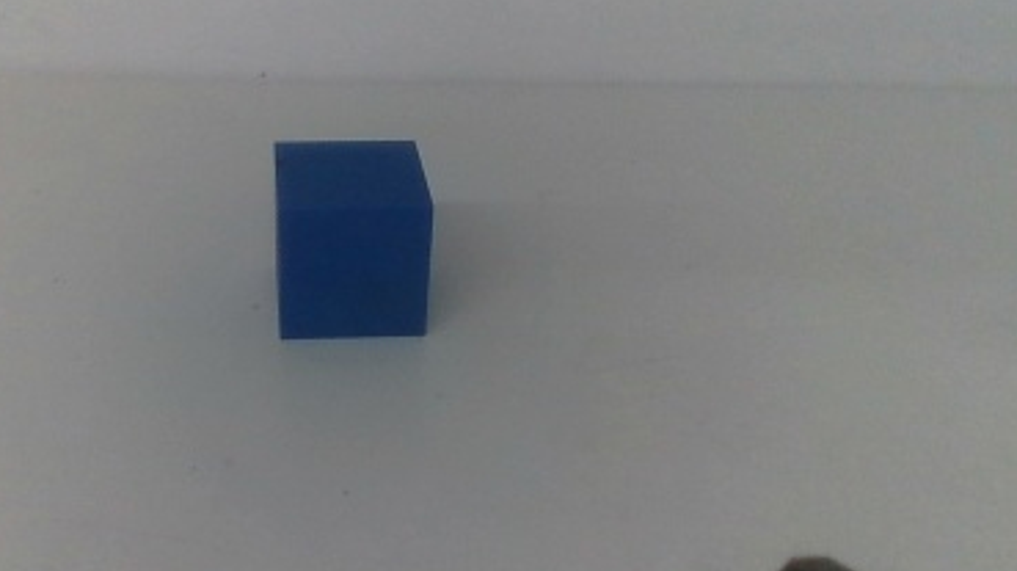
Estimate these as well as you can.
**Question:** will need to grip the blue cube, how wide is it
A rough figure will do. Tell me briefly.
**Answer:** Edge to edge, the blue cube spans 51 mm.

